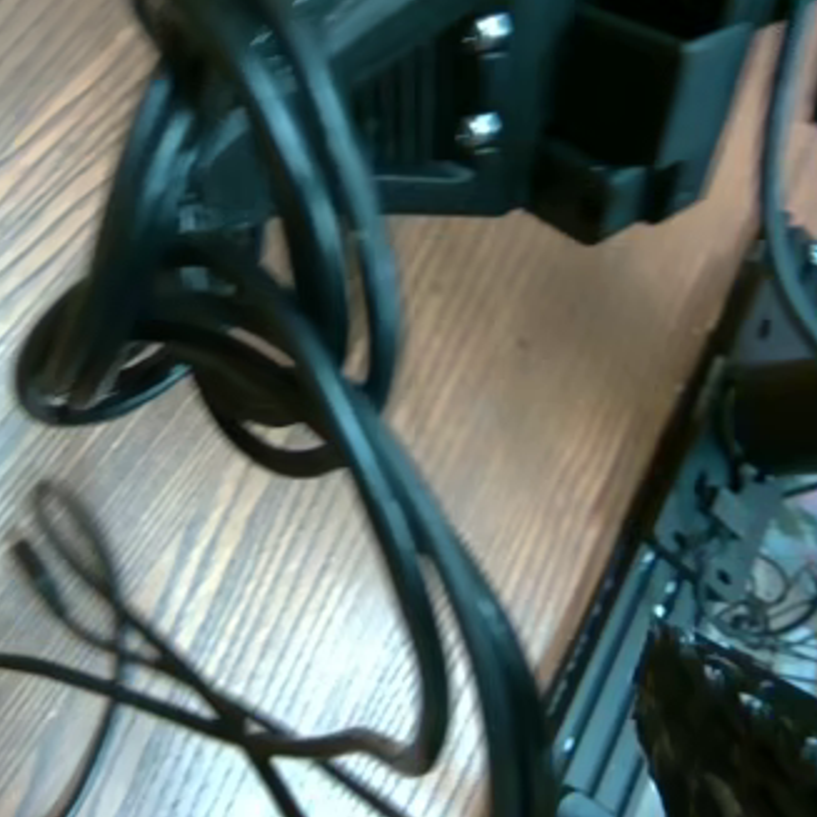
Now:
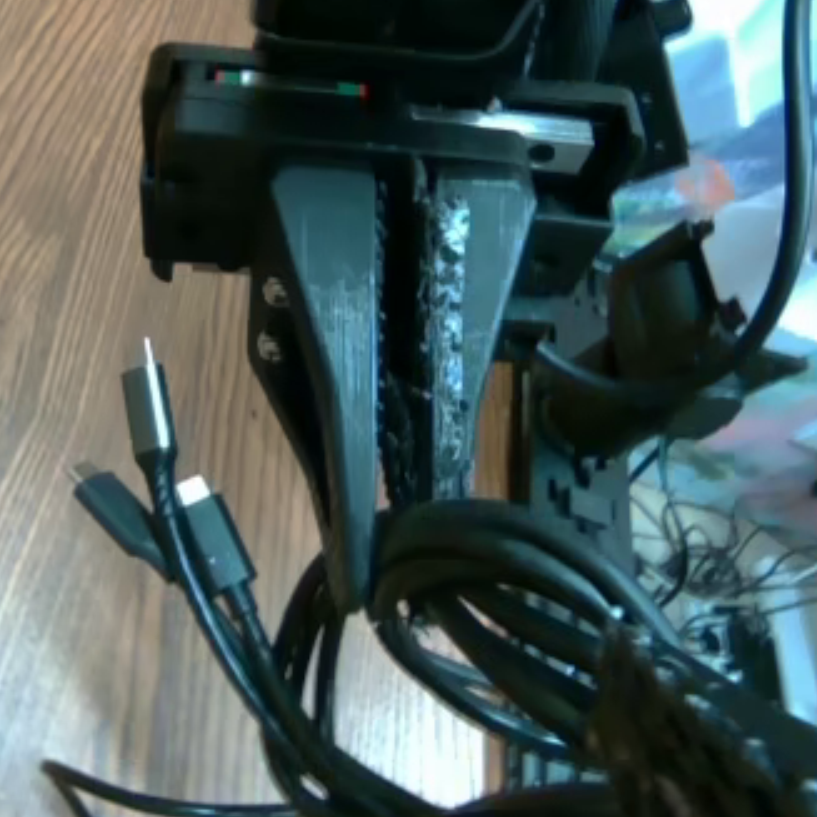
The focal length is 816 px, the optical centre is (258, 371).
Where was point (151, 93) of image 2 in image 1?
moved
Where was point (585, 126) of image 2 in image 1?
moved
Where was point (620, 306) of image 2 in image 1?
out of view
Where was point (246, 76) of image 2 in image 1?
moved
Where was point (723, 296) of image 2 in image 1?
out of view
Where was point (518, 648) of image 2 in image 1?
moved
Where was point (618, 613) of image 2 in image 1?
on the gripper
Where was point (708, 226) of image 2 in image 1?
out of view
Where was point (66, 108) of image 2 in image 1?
out of view
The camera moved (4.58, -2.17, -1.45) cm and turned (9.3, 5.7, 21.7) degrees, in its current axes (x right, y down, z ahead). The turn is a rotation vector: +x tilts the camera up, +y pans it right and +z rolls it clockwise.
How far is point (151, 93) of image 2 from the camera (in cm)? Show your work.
Same point in image 1: it moved, so can't triangulate
Depth ≈ 16.2 cm
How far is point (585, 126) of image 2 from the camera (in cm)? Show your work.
Same point in image 1: it moved, so can't triangulate
Depth ≈ 16.3 cm
